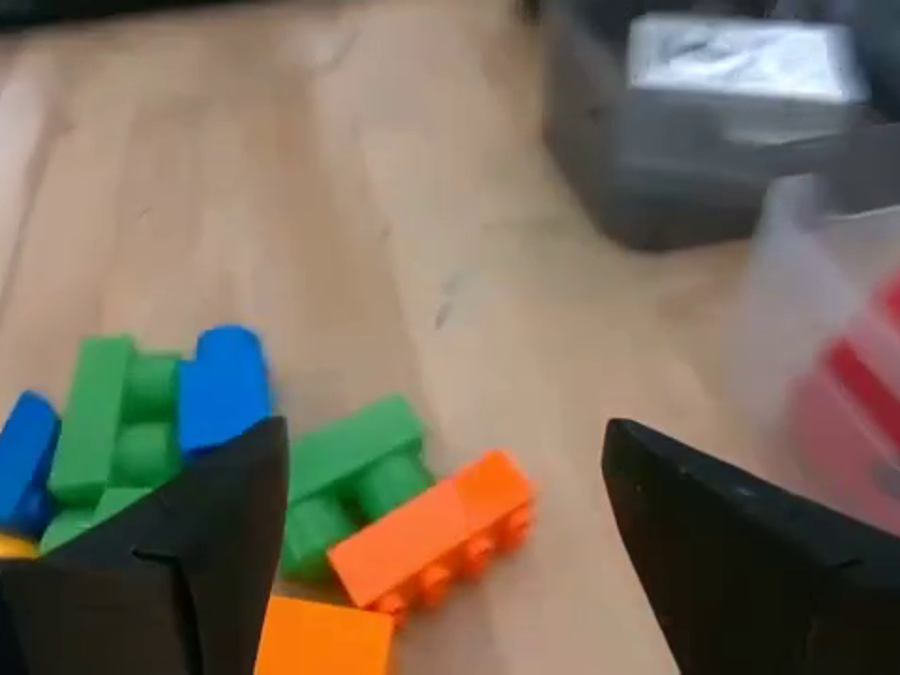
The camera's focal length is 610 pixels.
Should the gripper move to the right or to the left in order to line up with the green brick located at (351, 467)?

Left.

Looking at this image, would you say the orange brick located at (432, 535) sits more than 30 millimeters from the gripper's fingertips in a direct line?

Yes.

Should the gripper be moved down or up in the picture so that it moves away from the green brick located at (351, 467)?

Up.

